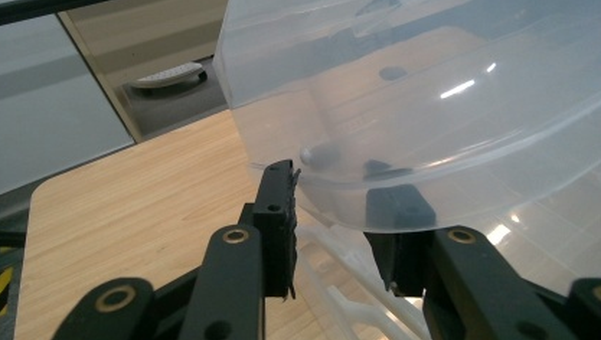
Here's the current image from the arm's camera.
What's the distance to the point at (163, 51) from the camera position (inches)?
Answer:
50.6 in
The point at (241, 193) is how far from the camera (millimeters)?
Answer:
363 mm
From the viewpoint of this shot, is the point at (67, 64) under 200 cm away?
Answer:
yes
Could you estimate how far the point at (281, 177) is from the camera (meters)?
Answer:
0.096 m
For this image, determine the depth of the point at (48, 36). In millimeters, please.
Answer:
1042 mm
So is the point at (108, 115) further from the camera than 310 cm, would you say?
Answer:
no
